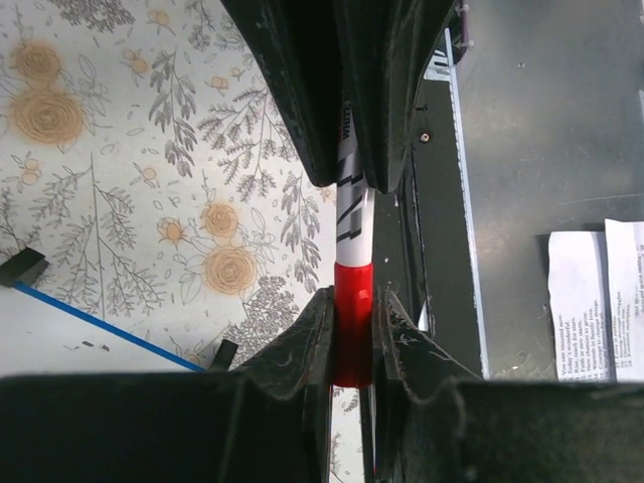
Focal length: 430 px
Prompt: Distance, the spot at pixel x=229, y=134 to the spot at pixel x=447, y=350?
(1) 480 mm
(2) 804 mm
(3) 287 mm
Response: 3

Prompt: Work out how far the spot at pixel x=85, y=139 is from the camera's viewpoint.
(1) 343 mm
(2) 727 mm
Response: 1

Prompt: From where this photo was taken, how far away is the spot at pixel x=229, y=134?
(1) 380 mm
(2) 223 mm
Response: 1

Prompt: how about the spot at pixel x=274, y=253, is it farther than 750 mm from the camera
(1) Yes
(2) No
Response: 2

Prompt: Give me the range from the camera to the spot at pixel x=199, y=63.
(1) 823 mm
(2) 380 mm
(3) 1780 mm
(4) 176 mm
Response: 2

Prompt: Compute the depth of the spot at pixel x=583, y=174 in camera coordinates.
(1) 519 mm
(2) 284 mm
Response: 1

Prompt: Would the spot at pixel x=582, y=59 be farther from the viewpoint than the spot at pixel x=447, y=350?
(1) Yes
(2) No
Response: 1

